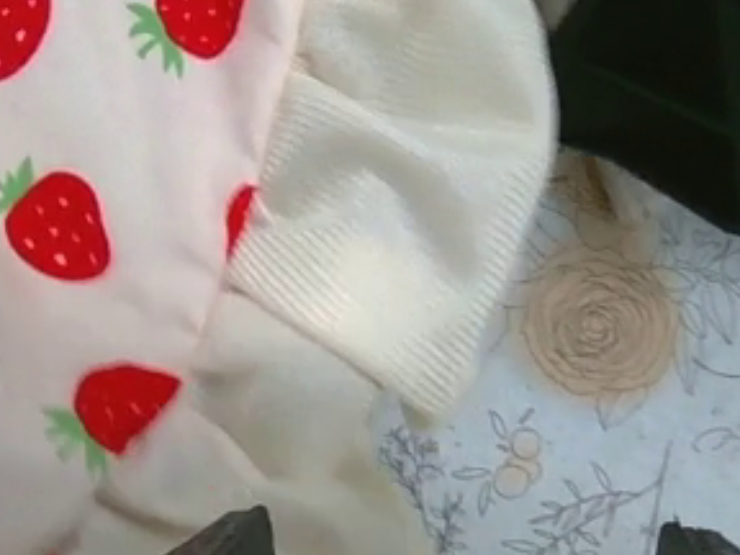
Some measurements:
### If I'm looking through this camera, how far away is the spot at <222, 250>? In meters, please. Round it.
0.17 m

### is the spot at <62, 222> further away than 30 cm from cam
no

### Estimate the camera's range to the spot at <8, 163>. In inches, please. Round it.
7 in

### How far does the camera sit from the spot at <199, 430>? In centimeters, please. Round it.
16 cm

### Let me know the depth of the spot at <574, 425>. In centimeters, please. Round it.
29 cm

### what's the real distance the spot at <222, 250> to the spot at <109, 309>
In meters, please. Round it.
0.02 m

